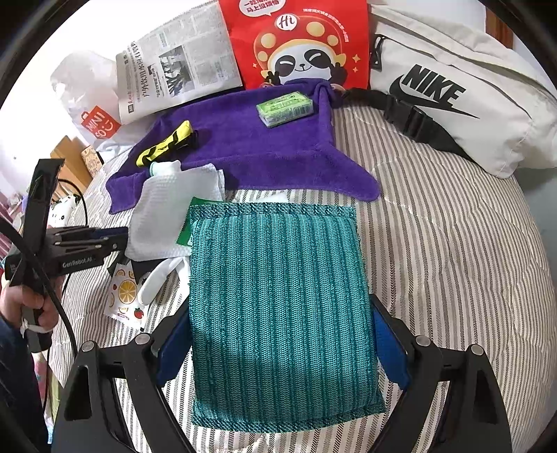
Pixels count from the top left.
### what depth is the teal knitted cloth seen at (x=279, y=296) at
No need to be exact.
Approximately 9 centimetres

### checking depth order, the point at (x=136, y=105) or the point at (x=429, y=142) nearer the camera?
The point at (x=429, y=142)

### how much deeper in the frame is the point at (x=190, y=145) than the point at (x=305, y=416)
No need to be exact.
Approximately 22 centimetres

### What is the distance between the camera and the point at (x=141, y=120)? No need to be exact.
Approximately 36 centimetres

